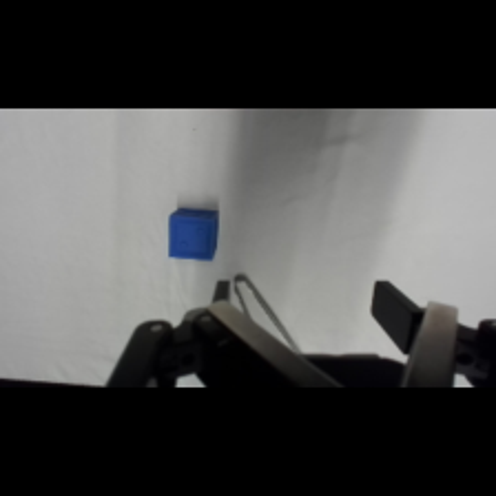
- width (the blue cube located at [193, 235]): 5.6 centimeters
